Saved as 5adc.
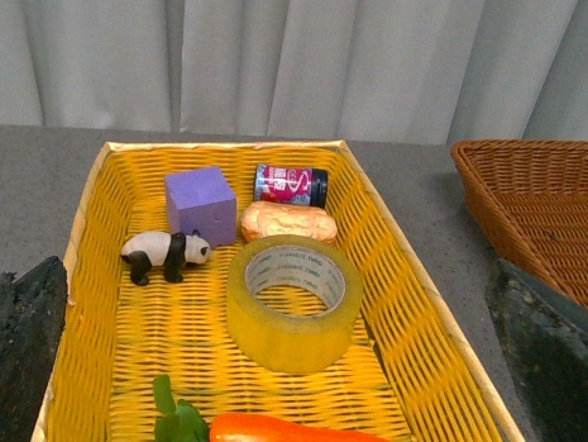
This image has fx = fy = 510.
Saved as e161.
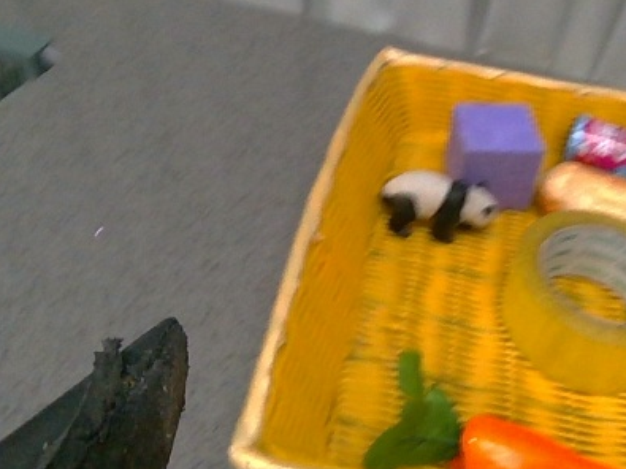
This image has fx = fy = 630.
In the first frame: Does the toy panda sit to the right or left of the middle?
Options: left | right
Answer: left
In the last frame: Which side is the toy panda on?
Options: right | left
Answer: right
